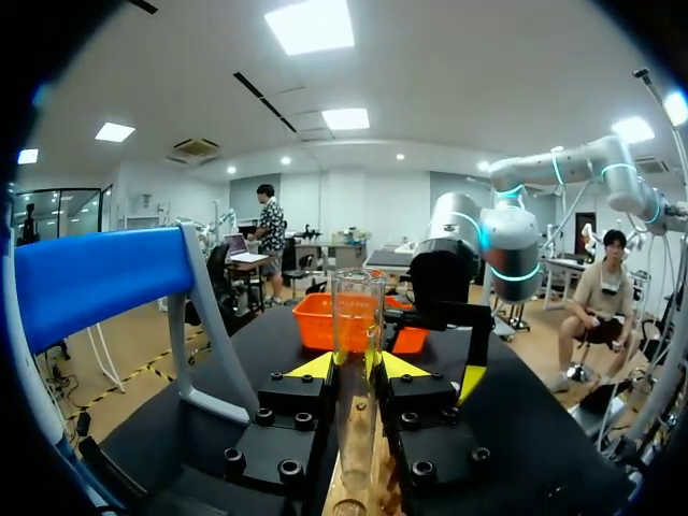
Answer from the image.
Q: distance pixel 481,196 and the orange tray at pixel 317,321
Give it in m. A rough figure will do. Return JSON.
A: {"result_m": 5.8}
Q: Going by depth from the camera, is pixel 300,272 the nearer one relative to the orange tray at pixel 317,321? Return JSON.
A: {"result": false}
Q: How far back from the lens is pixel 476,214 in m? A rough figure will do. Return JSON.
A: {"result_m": 0.4}
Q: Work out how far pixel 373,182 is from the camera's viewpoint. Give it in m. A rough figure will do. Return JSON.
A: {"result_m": 5.0}
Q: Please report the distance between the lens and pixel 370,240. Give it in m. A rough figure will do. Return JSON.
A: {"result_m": 5.2}
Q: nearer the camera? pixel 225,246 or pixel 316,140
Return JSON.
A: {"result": "pixel 225,246"}
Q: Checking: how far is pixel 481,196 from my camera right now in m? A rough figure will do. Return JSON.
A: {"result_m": 4.9}
